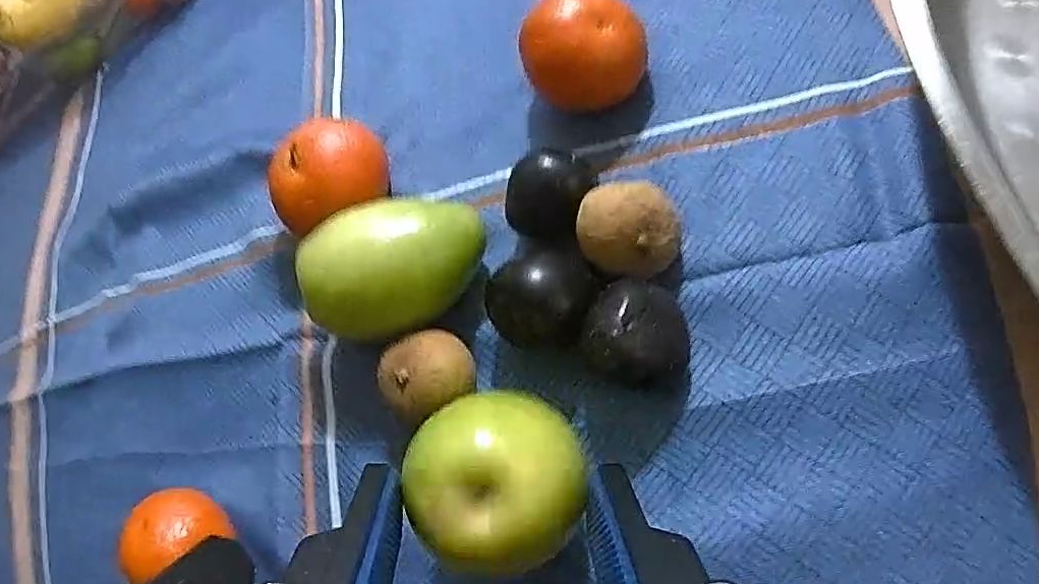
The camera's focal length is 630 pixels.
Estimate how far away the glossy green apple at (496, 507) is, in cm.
12.5
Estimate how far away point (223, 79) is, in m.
0.263
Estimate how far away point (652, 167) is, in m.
0.165
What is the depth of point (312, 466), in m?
0.187
